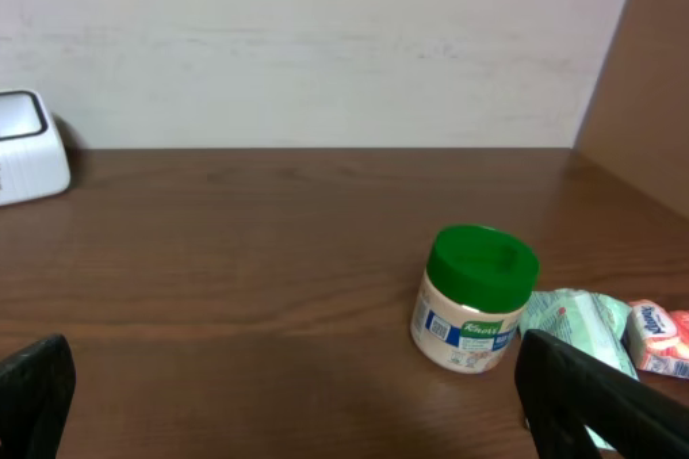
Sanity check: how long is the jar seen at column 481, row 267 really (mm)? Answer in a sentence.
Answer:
I'd guess 99 millimetres.
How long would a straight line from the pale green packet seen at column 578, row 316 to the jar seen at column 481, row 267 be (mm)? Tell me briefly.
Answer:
Around 98 millimetres, point to point.
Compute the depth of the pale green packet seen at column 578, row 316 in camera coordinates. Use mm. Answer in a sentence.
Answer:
I'd say 300 millimetres.
